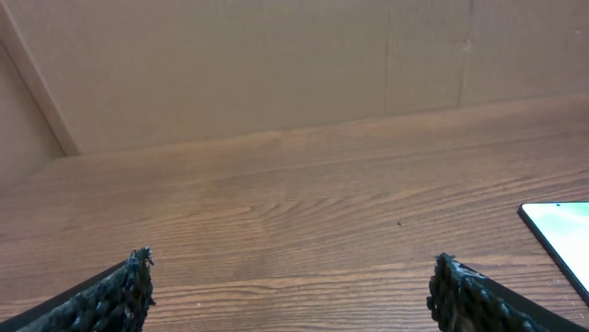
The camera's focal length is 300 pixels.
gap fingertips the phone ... 0.34 m
